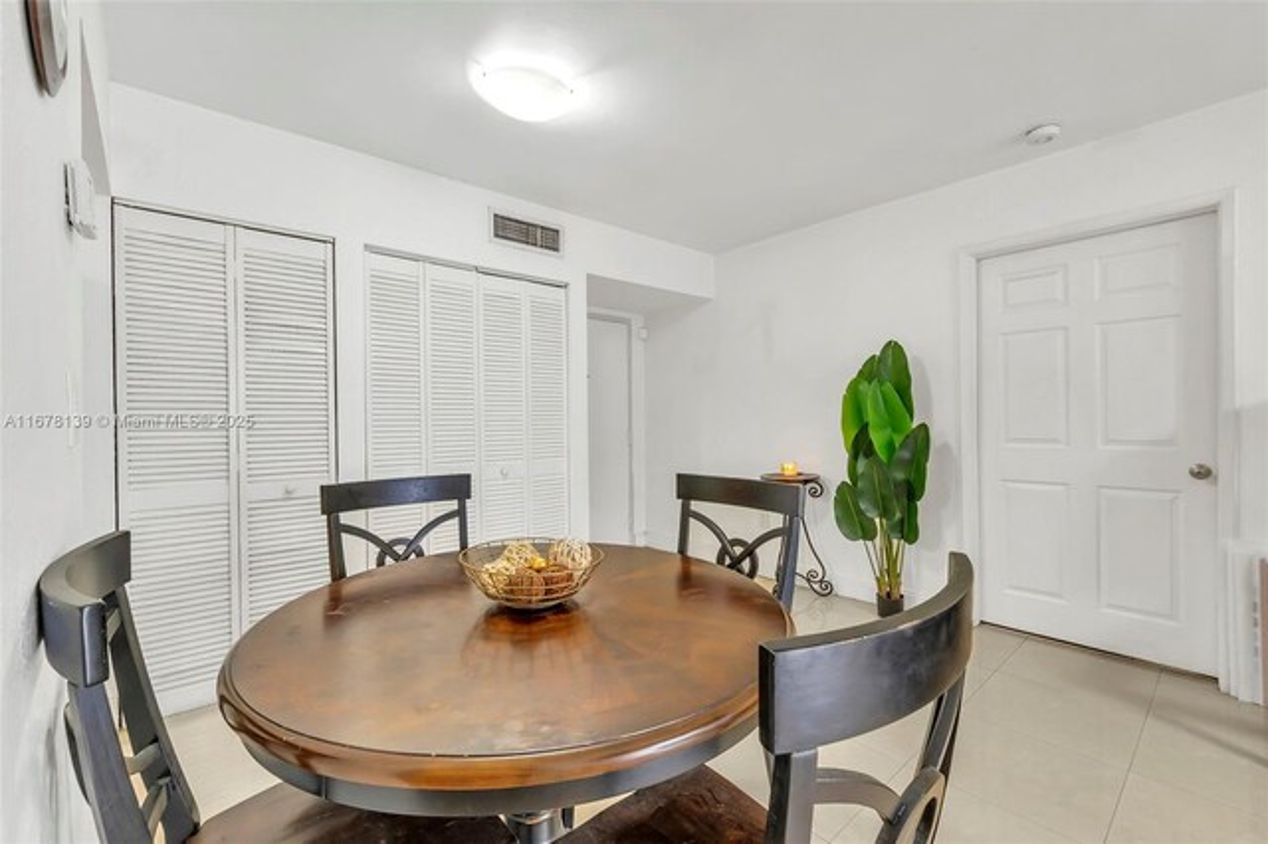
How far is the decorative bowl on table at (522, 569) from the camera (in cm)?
115.8
